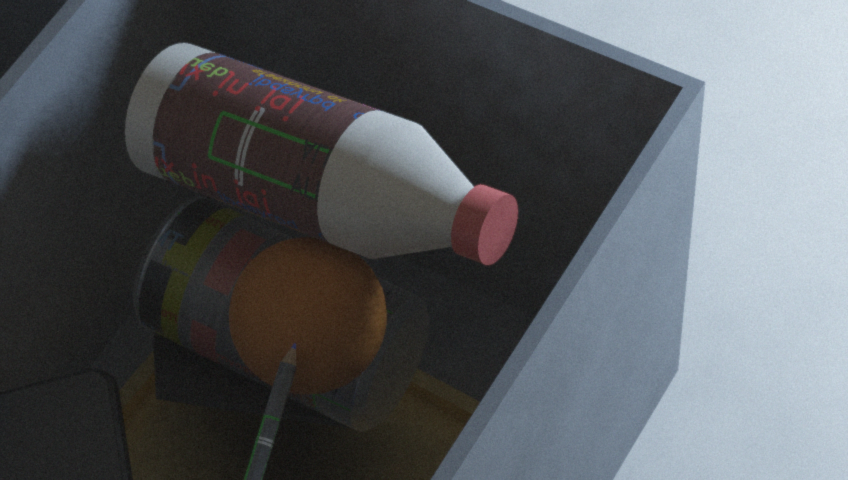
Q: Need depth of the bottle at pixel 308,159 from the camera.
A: 97.7 centimetres.
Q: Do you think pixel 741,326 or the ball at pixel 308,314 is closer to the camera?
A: The ball at pixel 308,314.
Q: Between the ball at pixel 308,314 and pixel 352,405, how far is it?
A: 8.0 centimetres.
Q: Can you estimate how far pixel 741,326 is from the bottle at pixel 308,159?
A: 29.7 centimetres.
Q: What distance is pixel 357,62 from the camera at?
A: 109.8 centimetres.
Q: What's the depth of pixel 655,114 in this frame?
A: 101.1 centimetres.
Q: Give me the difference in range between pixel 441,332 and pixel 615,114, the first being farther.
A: 15.5 centimetres.
